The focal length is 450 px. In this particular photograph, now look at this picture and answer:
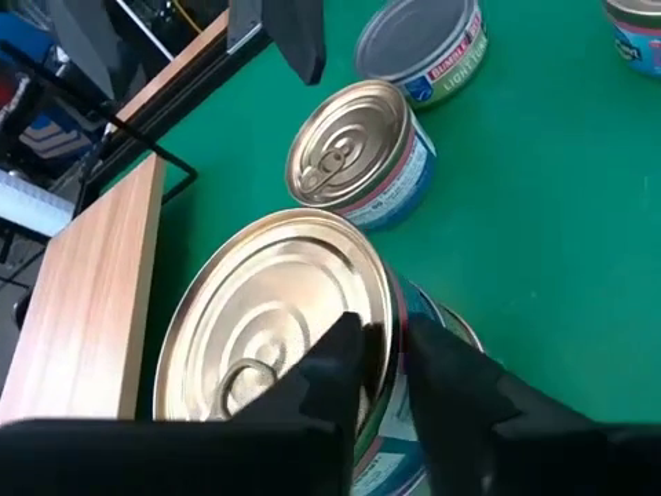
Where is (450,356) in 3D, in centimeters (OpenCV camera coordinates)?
(2.2, 1.9, 7.9)

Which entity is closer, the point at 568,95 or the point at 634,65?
the point at 634,65

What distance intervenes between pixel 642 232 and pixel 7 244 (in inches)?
173.28

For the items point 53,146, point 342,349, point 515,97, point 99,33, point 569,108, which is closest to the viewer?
point 342,349

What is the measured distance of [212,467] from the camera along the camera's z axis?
0.116ft

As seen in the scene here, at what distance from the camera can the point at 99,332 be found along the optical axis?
34.1 centimetres

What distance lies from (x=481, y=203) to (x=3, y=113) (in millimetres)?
2178

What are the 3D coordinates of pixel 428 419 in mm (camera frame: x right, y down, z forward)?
(19, 33, 84)

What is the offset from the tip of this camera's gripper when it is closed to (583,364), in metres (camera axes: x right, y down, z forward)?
(0.087, 0.027, 0.065)

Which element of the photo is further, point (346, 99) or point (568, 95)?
point (346, 99)

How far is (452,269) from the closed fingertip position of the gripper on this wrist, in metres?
0.130

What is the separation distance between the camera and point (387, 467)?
10.8 centimetres

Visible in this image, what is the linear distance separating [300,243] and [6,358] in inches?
139.47

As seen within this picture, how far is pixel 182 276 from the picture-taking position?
15.27 inches

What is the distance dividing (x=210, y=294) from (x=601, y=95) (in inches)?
8.23

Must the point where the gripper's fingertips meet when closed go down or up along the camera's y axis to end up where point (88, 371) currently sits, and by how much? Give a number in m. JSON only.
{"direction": "down", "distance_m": 0.069}

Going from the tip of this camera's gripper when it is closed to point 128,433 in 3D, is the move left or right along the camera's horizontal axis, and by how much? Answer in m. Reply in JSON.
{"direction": "left", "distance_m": 0.030}

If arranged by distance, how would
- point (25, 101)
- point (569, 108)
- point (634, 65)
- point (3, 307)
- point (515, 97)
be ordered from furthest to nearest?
point (3, 307), point (25, 101), point (515, 97), point (569, 108), point (634, 65)

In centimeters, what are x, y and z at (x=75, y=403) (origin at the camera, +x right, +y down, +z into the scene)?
(-18.0, 11.0, 31.8)

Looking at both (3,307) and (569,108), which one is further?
(3,307)

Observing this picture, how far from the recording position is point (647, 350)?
0.162 m

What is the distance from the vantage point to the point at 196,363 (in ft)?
0.441

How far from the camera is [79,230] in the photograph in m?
0.461

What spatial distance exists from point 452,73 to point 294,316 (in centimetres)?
20.6

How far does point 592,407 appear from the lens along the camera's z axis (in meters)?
0.166

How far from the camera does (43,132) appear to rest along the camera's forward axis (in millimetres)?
2867

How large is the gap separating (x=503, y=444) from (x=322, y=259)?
0.075 m
